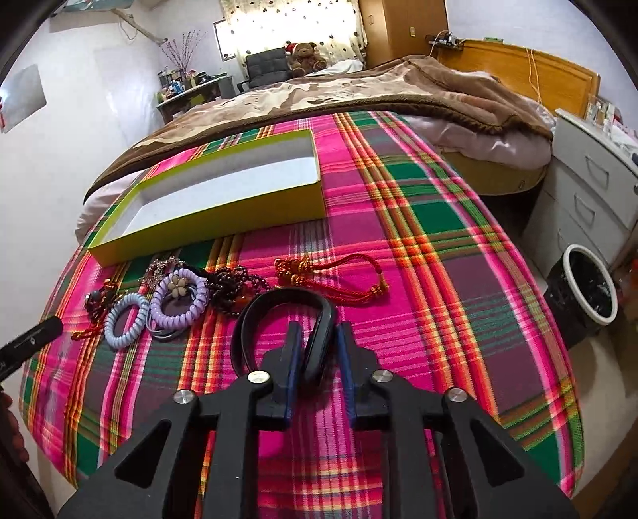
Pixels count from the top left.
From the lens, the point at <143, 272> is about 19.6 cm away.
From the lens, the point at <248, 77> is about 192.2 cm away.
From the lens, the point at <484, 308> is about 12.2 cm away.
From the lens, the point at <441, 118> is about 48.0 cm away.
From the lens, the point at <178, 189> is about 29.9 cm away.
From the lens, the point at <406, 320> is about 12.8 cm away.
